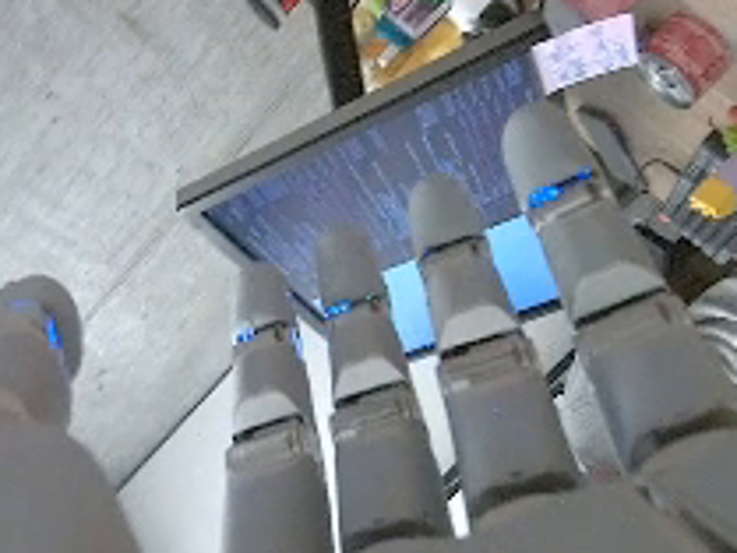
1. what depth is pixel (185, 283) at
Roughly 82.5 inches.
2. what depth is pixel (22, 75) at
Roughly 52.5 inches.
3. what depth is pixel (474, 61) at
Roughly 28.8 inches.
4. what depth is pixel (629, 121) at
Roughly 46.5 inches.
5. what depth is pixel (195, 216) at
Roughly 31.5 inches.
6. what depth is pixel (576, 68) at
Roughly 30.0 inches.
